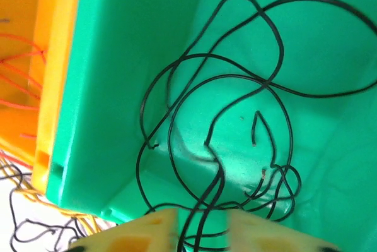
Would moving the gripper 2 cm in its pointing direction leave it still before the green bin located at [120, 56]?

yep

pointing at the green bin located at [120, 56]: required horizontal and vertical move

left by 3.3 cm, up by 5.5 cm

